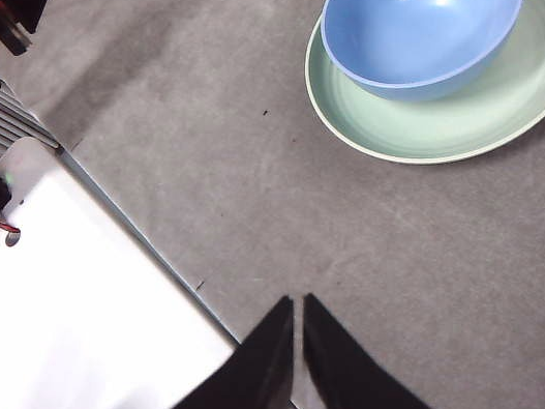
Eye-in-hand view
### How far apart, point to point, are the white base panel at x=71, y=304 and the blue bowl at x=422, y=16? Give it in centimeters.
37.6 centimeters

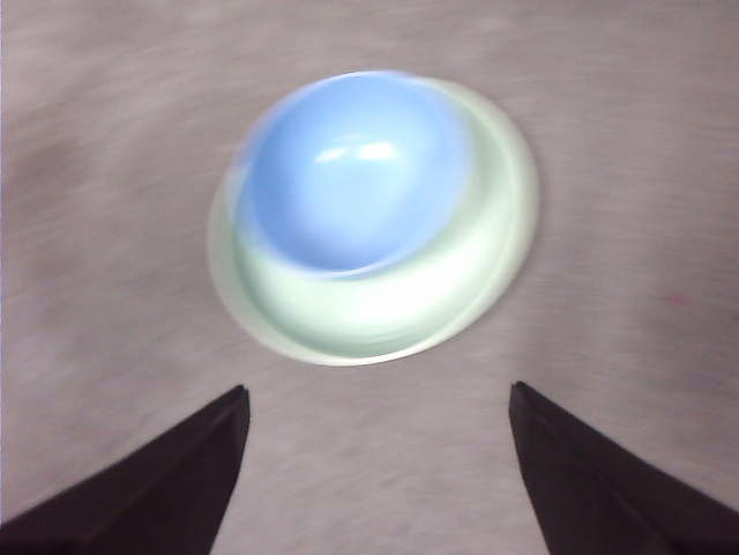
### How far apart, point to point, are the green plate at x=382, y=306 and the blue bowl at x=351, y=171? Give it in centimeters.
10.5 centimeters

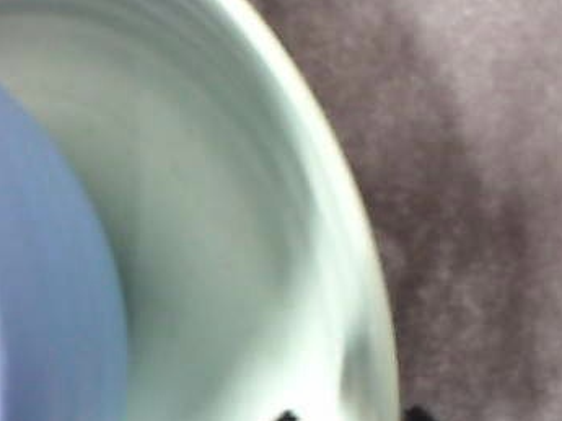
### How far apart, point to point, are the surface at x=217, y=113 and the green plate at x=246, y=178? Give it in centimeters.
1.4 centimeters

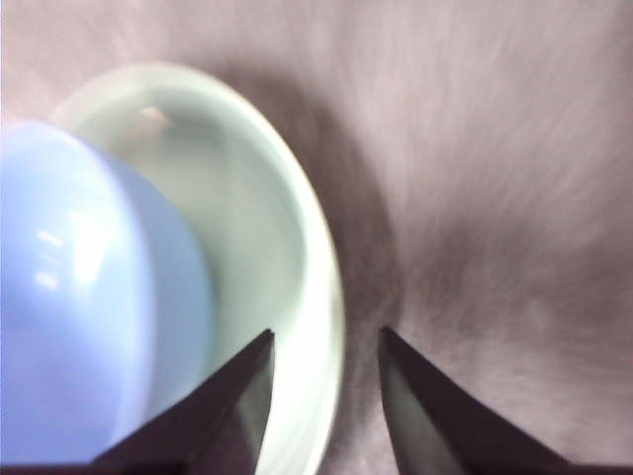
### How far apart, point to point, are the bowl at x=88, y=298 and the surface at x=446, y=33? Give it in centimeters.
17.6 centimeters

